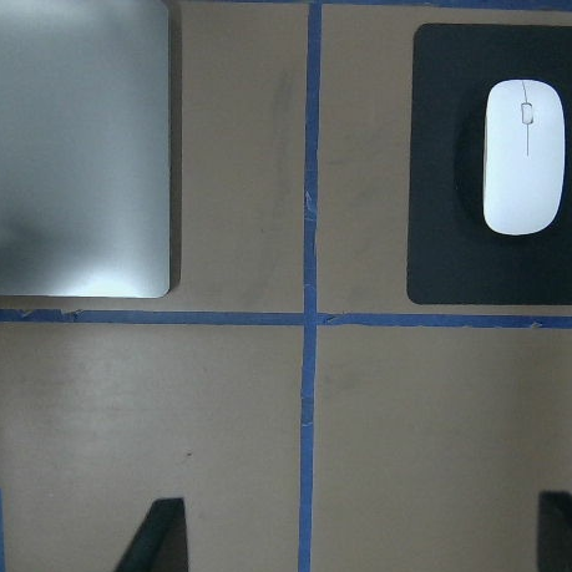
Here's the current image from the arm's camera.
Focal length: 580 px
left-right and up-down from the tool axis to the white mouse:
13.6 centimeters right, then 15.7 centimeters up
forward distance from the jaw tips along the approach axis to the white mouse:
27.1 centimeters
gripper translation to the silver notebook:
20.9 centimeters left, then 17.6 centimeters up, then 27.8 centimeters forward
